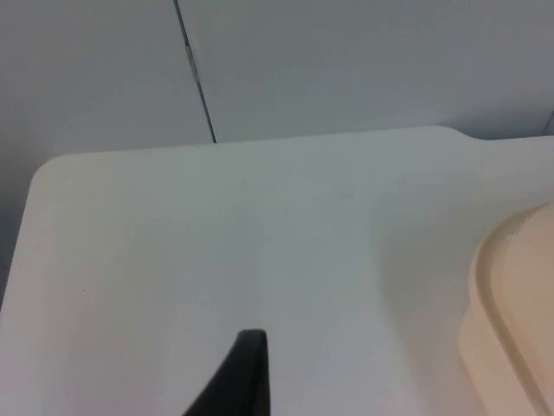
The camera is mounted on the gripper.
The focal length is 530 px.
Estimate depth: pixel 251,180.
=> From where the picture was taken, pixel 251,180 is about 60.3 cm away.
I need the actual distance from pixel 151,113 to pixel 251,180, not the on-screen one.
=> The direct distance between pixel 151,113 and pixel 251,180 works out to 13.1 cm.
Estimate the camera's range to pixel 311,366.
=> In this image, the depth of pixel 311,366 is roughly 48.3 cm.
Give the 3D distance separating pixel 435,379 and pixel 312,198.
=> The estimated distance from pixel 312,198 to pixel 435,379 is 22.3 cm.
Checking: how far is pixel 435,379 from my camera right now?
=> By my estimate, pixel 435,379 is 47.0 cm from the camera.
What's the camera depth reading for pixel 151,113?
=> In this image, the depth of pixel 151,113 is roughly 58.4 cm.
